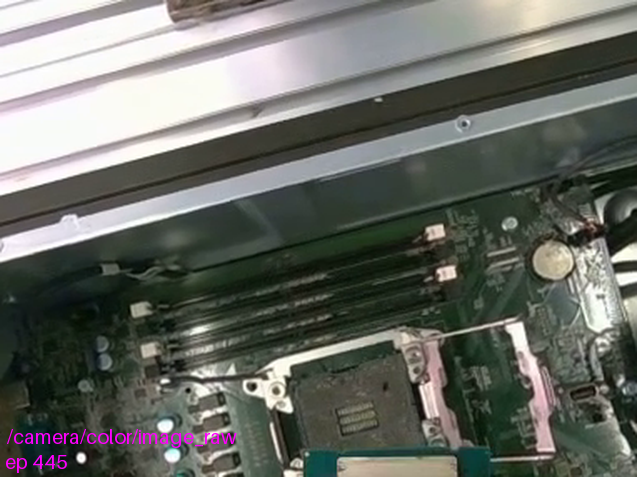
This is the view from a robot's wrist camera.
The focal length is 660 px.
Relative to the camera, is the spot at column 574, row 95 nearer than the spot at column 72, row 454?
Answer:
yes
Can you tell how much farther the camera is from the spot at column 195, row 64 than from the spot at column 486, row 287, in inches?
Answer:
2.0 inches
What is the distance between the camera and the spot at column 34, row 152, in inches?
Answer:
14.5 inches
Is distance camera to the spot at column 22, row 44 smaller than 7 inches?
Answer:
no
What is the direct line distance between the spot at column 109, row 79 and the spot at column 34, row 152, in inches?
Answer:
2.2 inches
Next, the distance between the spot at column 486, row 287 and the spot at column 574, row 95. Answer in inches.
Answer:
6.1 inches
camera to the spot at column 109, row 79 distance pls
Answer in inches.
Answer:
14.8 inches
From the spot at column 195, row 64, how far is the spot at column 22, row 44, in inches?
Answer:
3.8 inches
